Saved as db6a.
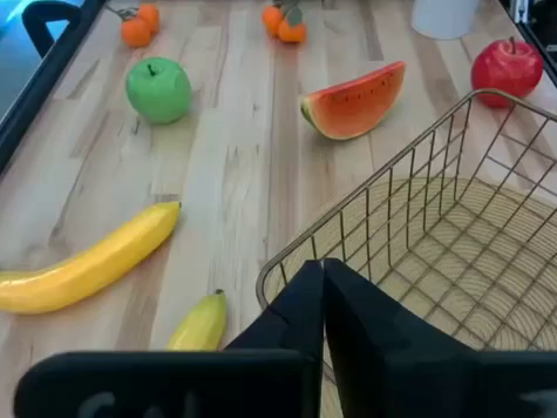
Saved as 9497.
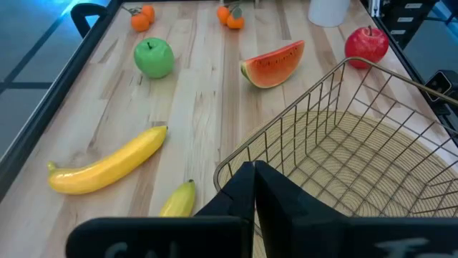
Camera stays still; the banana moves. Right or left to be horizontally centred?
Right.
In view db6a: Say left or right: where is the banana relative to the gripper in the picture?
Left.
